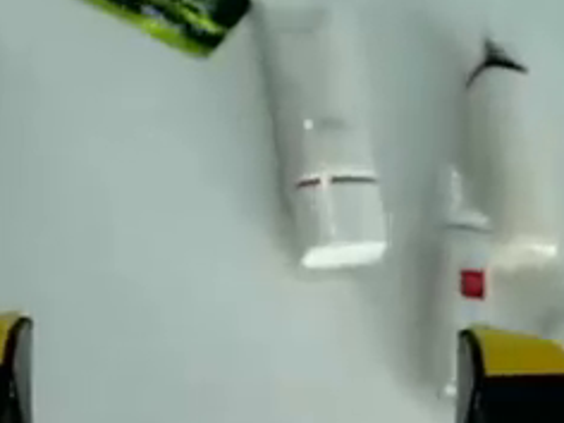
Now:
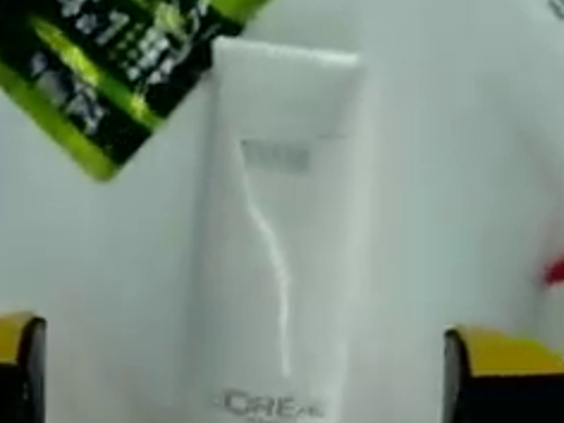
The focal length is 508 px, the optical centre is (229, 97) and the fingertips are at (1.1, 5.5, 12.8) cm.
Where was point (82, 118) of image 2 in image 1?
[183, 31]
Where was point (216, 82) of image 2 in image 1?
[257, 12]
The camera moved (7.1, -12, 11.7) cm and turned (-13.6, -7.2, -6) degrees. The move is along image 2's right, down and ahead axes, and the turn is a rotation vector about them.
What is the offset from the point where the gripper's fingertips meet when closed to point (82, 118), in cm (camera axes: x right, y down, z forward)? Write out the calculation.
In image 1: (183, 31)
Lens distortion: small
Corrected for the turn = (183, 31) rotated by (13.6, 7.2, 6) degrees = (260, -99)
Disparity in y = -99 − 118 = -217 px
Pixels from centre = -99 − 97 = -196 px
Depth = (focal length × move down − pixels from centre × move ahead) / disparity = (508 × (-12) − (-196) × 11.7) / (-217) = (-6096 − (-2293.2)) / (-217) = -3802.8 / (-217) = 17.5 cm
Right of the camera ≈ -5.3 cm
Down from the camera ≈ 0.7 cm
From the fingertips = (right, down, depth) − fingertips = (-5.3, 0.7, 17.5) − (1.1, 5.5, 12.8) = (-6.4, -4.8, 4.7) cm
Between the fingers? no
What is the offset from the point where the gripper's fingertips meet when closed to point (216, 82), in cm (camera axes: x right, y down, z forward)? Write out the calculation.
In image 1: (257, 12)
Lens distortion: small
Corrected for the turn = (257, 12) rotated by (13.6, 7.2, 6) degrees = (343, -115)
Disparity in y = -115 − 82 = -197 px
Pixels from centre = -115 − 97 = -212 px
Depth = (focal length × move down − pixels from centre × move ahead) / disparity = (508 × (-12) − (-212) × 11.7) / (-197) = (-6096 − (-2480.4)) / (-197) = -3615.6 / (-197) = 18.4 cm
Right of the camera = (x − centre x) × depth / focal length = (216 − 229) × 18.4 / 508 = -0.5 cm
Down from the camera = (y − centre y) × depth / focal length = (82 − 97) × 18.4 / 508 = -0.5 cm
From the fingertips = (right, down, depth) − fingertips = (-0.5, -0.5, 18.4) − (1.1, 5.5, 12.8) = (-1.6, -6.0, 5.6) cm
Between the fingers? no
